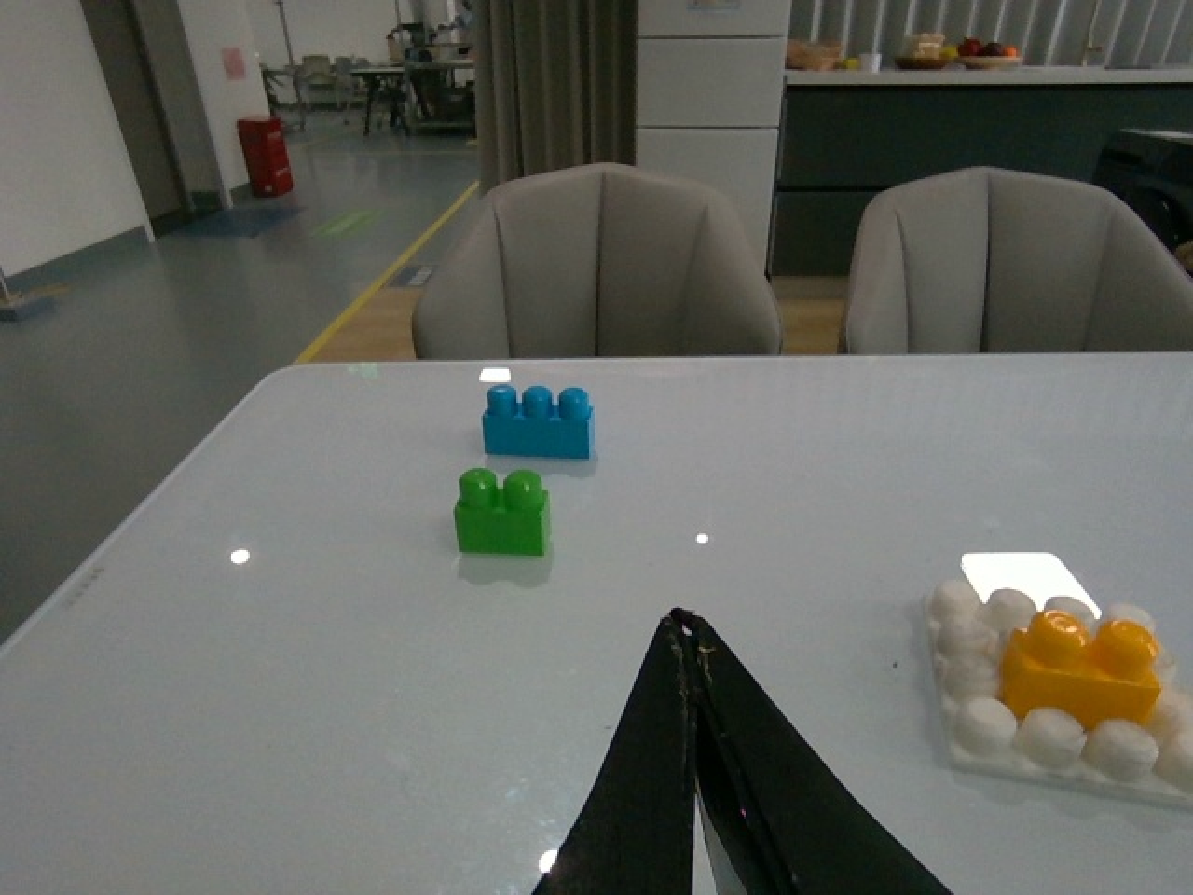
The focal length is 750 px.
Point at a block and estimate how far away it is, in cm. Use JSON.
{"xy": [535, 427], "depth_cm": 65.3}
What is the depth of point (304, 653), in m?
0.468
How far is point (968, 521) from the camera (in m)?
0.582
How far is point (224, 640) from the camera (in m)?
0.481
